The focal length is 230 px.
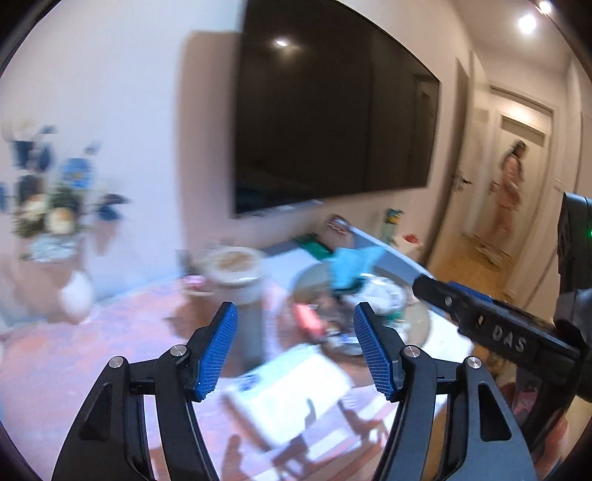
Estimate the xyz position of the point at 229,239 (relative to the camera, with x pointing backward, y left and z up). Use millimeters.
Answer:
(-572, 164, 18)

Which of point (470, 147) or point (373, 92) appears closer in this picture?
point (373, 92)

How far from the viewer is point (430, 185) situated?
49.60 inches

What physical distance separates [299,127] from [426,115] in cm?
65.8

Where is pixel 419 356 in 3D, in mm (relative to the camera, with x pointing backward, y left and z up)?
(-68, -47, -41)

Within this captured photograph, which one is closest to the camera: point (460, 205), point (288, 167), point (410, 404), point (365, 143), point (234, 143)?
point (410, 404)

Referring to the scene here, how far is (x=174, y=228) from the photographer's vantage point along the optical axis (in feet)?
1.520

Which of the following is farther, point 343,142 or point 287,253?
point 287,253

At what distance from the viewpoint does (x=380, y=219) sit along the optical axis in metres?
1.016

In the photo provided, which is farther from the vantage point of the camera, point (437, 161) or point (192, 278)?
point (437, 161)

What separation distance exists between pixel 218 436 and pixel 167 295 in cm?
31.2

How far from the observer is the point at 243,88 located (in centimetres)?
32.1

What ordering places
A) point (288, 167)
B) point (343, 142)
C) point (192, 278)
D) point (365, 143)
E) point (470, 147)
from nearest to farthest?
1. point (192, 278)
2. point (288, 167)
3. point (343, 142)
4. point (365, 143)
5. point (470, 147)

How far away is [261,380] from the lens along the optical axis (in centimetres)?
25.5

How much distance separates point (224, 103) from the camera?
1.282ft

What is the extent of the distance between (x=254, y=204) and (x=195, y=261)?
8.81 inches

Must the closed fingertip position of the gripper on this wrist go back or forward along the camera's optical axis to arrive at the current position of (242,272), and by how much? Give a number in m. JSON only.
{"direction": "forward", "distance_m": 0.094}

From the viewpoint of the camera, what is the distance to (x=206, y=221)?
0.507m

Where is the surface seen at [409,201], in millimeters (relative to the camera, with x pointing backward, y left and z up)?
(-1138, -648, 256)

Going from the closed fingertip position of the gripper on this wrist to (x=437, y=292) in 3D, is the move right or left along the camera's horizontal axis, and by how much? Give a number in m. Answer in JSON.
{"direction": "right", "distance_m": 0.105}

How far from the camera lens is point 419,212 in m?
1.316

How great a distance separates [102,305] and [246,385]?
393mm

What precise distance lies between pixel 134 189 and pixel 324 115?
433 millimetres

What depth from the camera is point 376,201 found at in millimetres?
924

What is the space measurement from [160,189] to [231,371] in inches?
14.72

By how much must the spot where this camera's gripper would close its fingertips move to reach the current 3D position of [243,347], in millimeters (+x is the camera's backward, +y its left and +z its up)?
(-136, 63, -95)

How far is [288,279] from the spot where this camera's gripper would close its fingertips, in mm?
418
